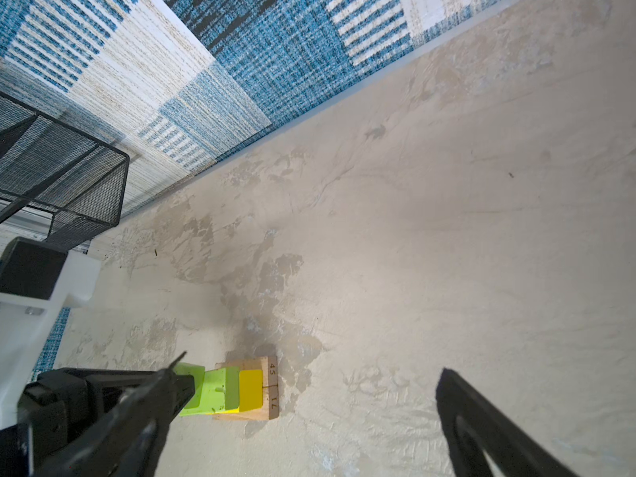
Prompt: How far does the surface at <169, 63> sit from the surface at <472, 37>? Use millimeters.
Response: Roughly 346 millimeters.

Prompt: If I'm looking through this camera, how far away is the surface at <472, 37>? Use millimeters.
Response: About 269 millimeters from the camera.

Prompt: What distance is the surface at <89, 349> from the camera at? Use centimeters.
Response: 48.0 centimeters.

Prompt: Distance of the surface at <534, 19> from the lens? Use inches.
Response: Roughly 9.5 inches.

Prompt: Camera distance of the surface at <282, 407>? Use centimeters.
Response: Somewhere near 25.0 centimeters.

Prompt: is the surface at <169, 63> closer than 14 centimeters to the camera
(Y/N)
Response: N

